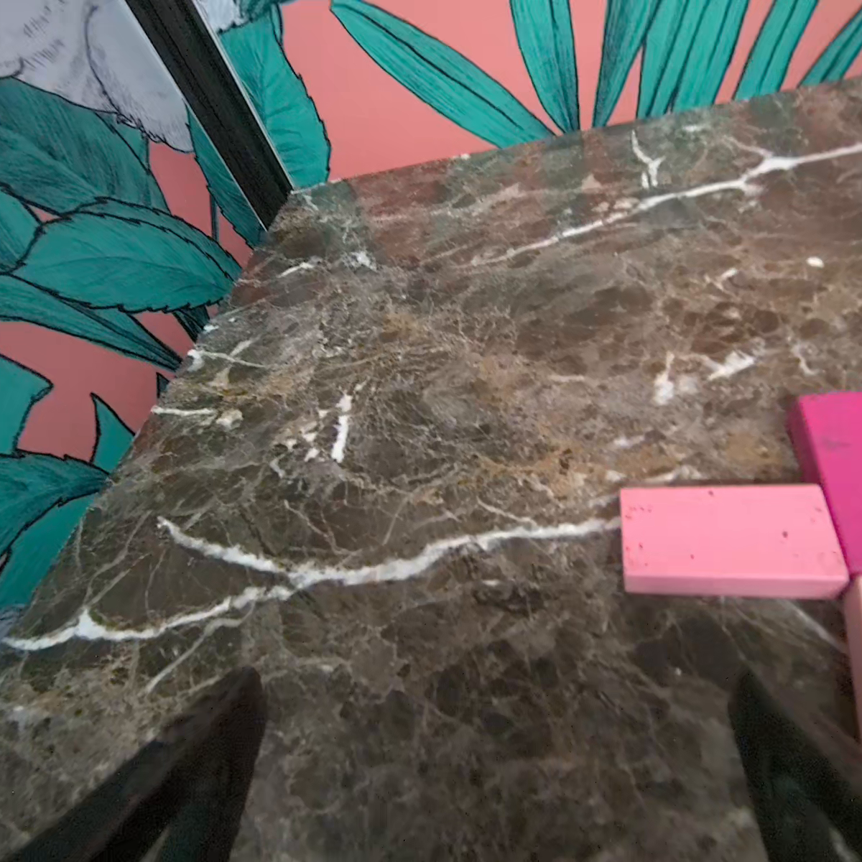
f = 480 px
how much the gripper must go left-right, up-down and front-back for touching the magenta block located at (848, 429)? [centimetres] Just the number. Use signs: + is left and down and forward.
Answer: [-11.7, -1.3, 7.8]
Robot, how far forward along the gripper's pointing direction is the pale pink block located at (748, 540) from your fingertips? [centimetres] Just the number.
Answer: 5.2
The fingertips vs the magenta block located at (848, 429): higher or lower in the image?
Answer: lower
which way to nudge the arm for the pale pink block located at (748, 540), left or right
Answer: right
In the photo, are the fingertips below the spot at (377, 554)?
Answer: yes
